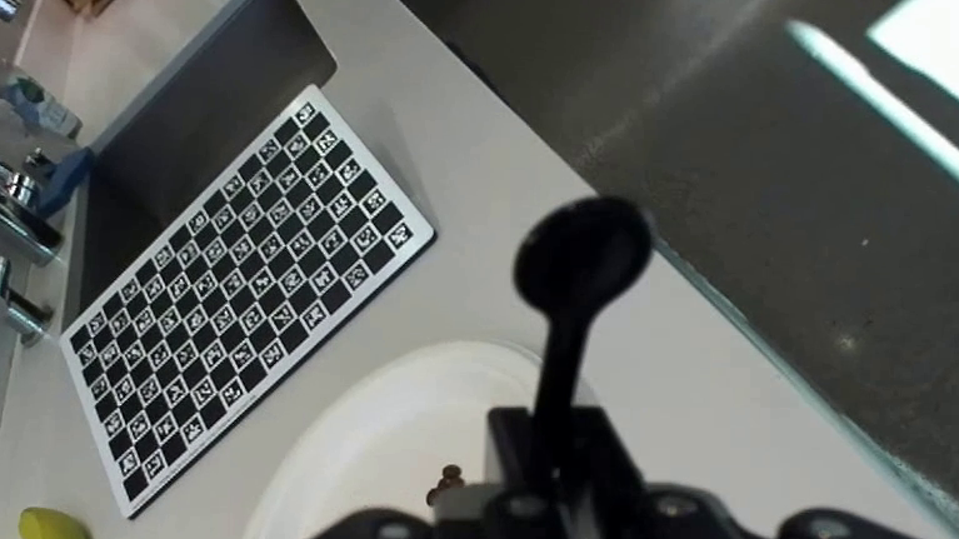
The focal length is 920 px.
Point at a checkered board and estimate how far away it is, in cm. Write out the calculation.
Position in the image: (300, 231)
Endpoints: (90, 423), (375, 160)
Apparent span = √((375 - 90)² + (423 - 160)²) = 388 px
Actual span ≈ 29.6 cm
Depth = focal length · actual span / apparent span = 920 · 29.6 / 388 = 70.2 cm
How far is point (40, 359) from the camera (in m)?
0.985
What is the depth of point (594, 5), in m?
2.556
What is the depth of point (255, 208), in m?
0.713
